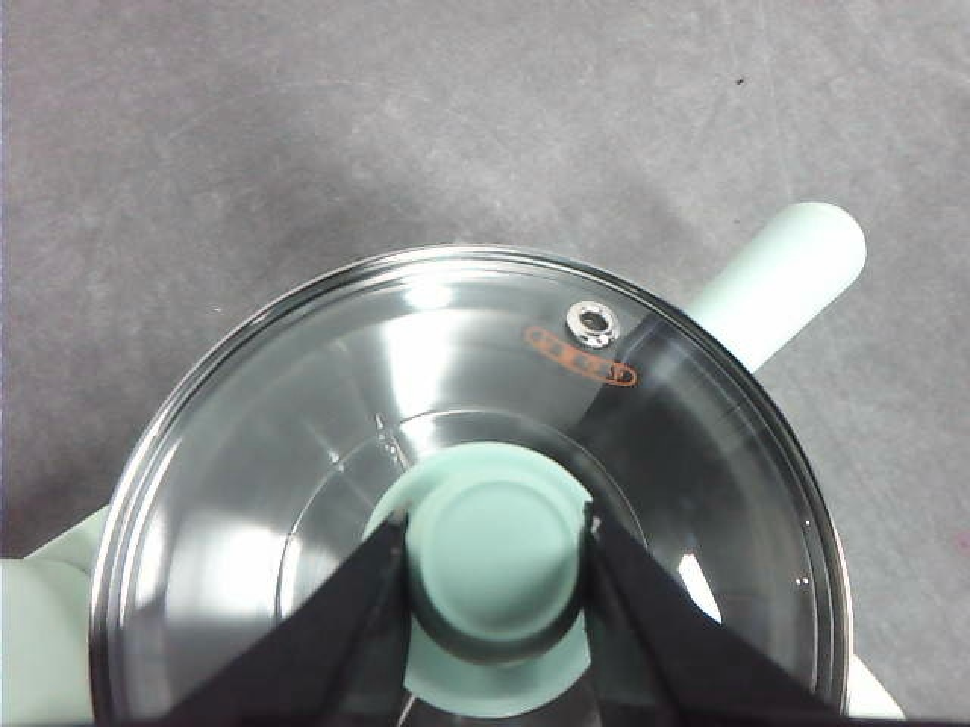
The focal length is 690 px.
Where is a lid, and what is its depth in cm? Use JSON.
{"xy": [338, 400], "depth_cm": 16.5}
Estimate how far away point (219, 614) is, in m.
0.15
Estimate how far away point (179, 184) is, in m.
0.34
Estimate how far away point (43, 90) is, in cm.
34.8
